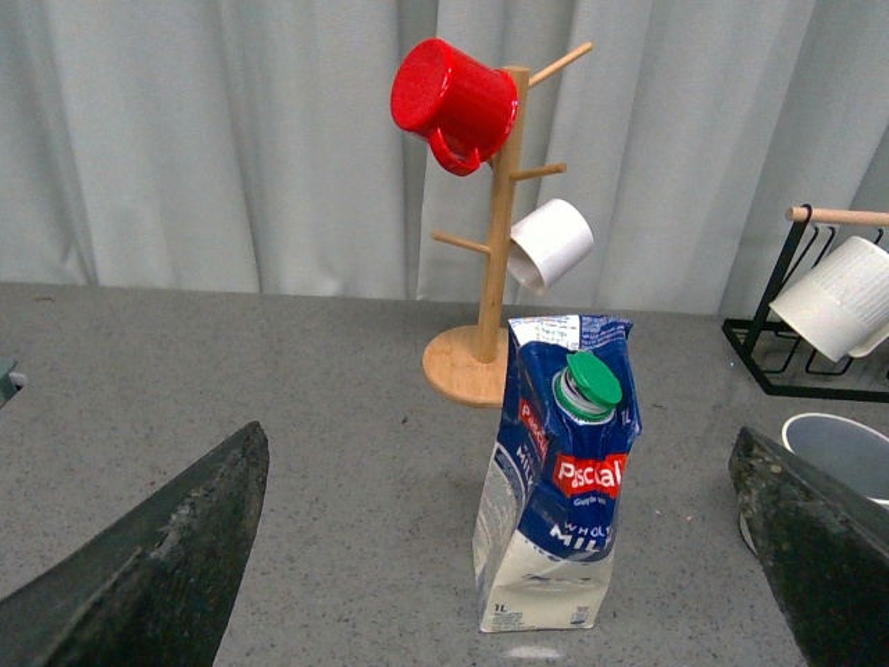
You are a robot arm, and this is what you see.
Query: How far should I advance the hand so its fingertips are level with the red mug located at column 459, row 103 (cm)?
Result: 33
